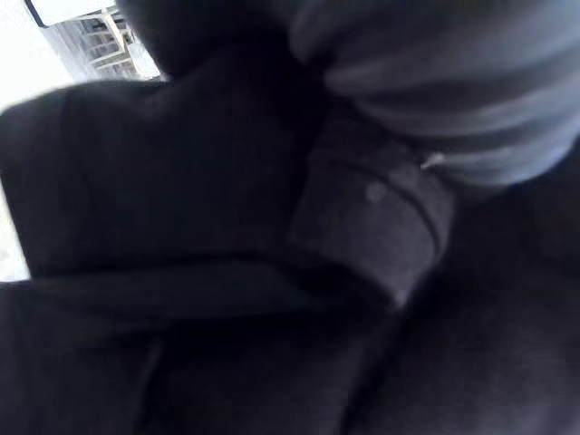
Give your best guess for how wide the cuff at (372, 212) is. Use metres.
0.042 m.
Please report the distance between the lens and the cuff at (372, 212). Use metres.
0.072 m.
